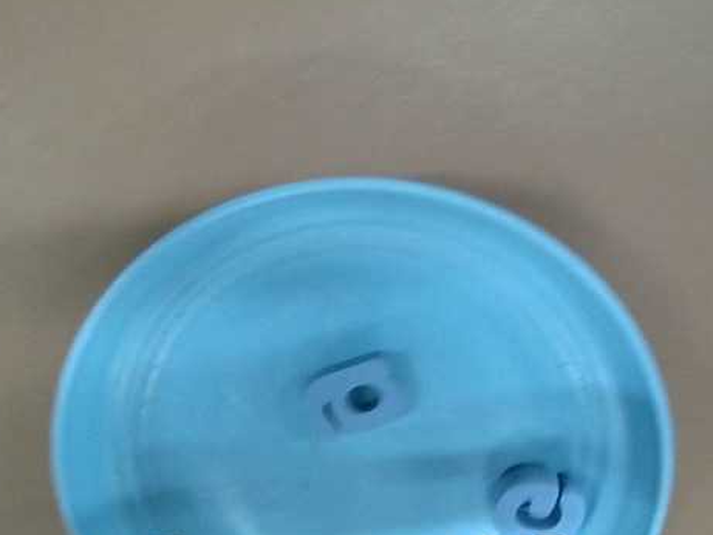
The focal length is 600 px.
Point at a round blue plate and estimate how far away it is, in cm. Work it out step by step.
Pixel: (212, 316)
Edges: (51, 440), (672, 440)
Apparent span = 672 - 51 = 621 px
Physical span ≈ 19.5 cm
Depth = focal length × physical span / apparent span = 600 × 19.5 / 621 = 18.8 cm
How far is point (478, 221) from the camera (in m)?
0.17
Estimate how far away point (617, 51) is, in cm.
17.5
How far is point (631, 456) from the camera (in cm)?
19.5
